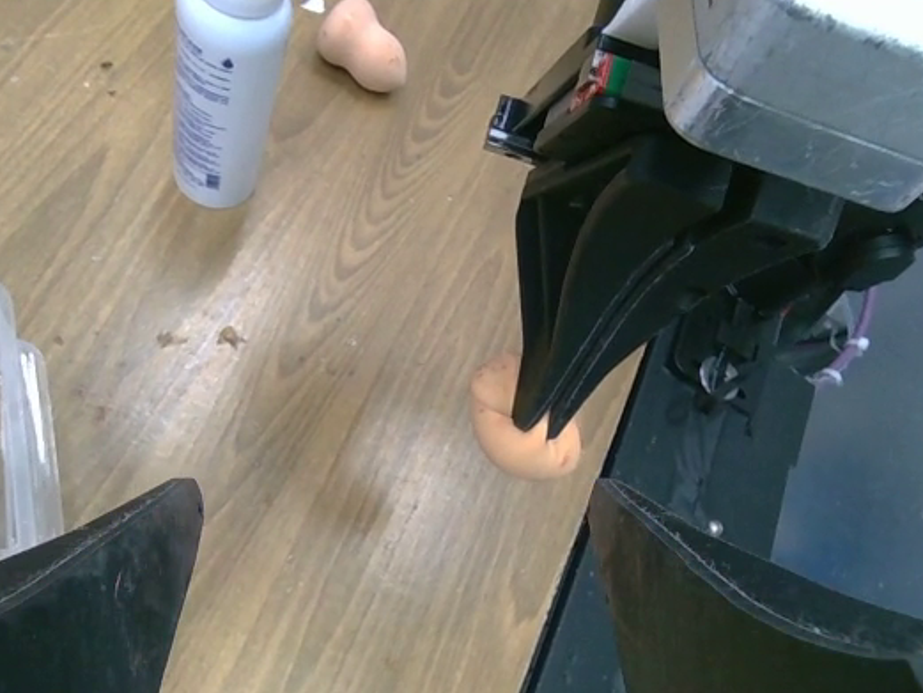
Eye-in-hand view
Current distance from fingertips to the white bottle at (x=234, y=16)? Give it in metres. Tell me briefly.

0.199 m from the fingertips.

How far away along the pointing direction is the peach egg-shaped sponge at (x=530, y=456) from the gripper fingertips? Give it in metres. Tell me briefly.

0.061 m more.

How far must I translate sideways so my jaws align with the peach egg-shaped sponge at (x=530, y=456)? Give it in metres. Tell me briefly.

0.044 m right or so.

